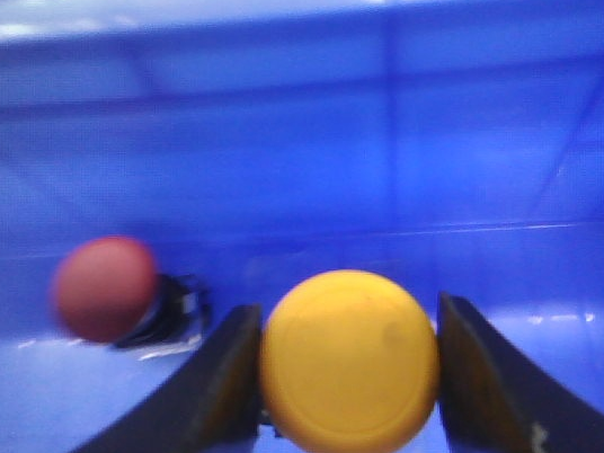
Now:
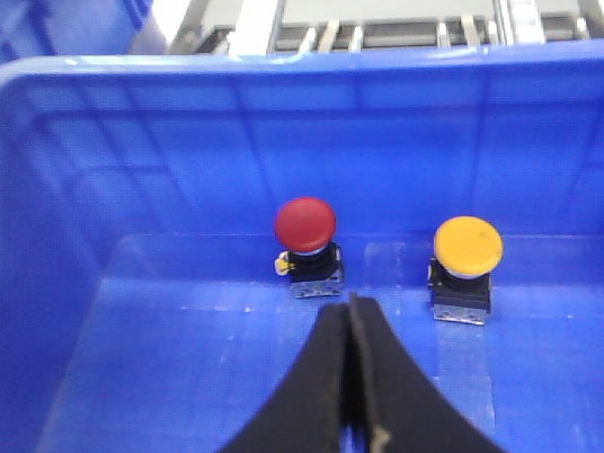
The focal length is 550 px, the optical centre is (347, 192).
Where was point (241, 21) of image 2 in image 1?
out of view
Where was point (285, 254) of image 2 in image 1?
hidden
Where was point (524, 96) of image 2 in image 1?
[467, 55]
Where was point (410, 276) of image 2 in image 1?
hidden
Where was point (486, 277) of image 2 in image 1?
hidden
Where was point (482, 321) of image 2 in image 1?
hidden
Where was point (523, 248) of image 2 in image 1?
[475, 248]
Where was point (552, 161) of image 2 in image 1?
[520, 146]
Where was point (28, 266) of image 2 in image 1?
out of view
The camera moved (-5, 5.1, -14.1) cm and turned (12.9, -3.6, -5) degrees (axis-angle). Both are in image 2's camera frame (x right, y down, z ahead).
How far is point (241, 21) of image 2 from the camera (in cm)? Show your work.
Same point in image 1: out of view, so can't triangulate
Depth ≈ 60.3 cm
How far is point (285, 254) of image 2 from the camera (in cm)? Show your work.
Same point in image 1: hidden, so can't triangulate
Depth ≈ 36.0 cm
